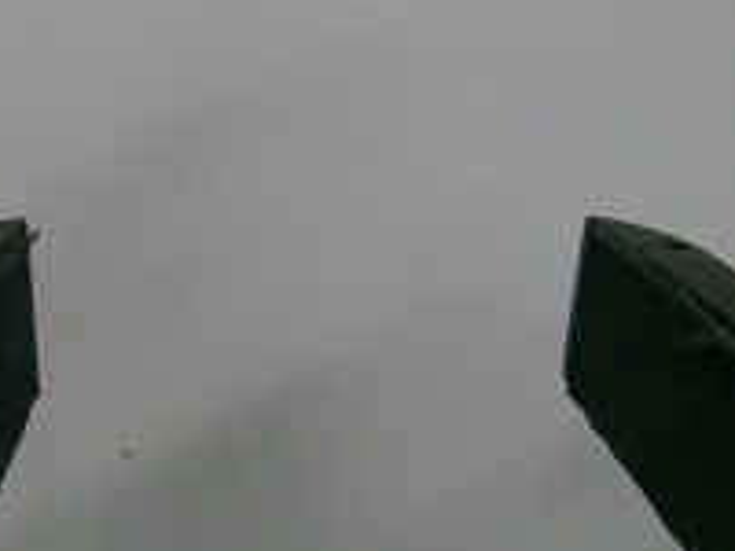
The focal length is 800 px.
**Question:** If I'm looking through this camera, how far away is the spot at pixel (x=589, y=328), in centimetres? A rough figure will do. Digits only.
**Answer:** 10

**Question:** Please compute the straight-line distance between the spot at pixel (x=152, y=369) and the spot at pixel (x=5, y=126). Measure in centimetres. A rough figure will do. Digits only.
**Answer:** 7

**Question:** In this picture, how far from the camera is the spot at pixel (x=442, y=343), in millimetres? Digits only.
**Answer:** 151

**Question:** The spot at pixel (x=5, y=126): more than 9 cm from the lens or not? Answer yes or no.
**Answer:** yes

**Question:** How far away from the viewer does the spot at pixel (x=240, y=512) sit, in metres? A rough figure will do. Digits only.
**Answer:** 0.14

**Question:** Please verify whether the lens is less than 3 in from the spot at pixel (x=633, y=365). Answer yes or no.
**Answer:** no

